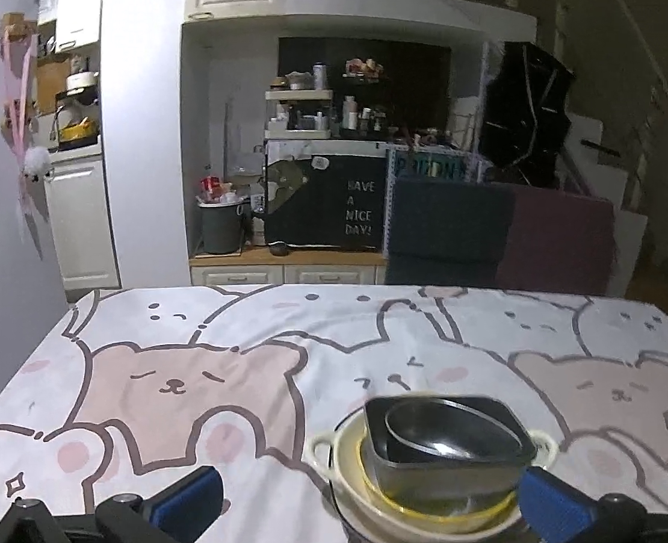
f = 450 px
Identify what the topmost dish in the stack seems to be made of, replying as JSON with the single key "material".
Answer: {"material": "metal"}
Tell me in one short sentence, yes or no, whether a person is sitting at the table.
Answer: No, nobody is sitting at the table.
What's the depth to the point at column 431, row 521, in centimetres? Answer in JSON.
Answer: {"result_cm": 29.9}
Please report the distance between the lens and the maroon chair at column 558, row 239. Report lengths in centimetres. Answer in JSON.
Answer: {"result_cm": 213.4}
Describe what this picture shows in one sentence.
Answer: A stack of nested bowls and dishes sits on a table covered with a cartoon-print cloth, with cluttered shelves, cabinets and a staircase in the room behind.
